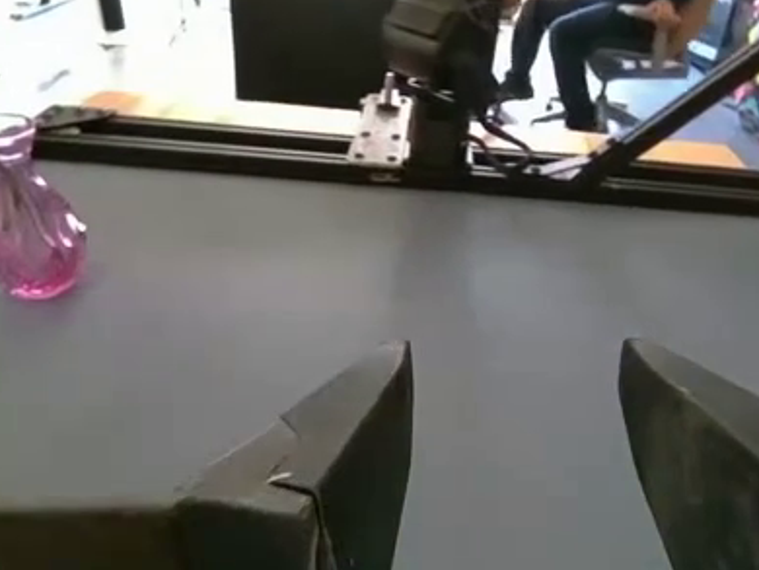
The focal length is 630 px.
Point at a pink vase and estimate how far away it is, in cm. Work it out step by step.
Location: (28, 228)
Endpoints: (27, 117), (27, 298)
Apparent span = 298 − 117 = 181 px
Real span ≈ 11.1 cm
Depth = focal length × real span ÷ apparent span = 630 × 11.1 ÷ 181 = 38.6 cm
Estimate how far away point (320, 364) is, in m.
0.381
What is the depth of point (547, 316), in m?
0.444
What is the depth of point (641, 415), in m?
0.096
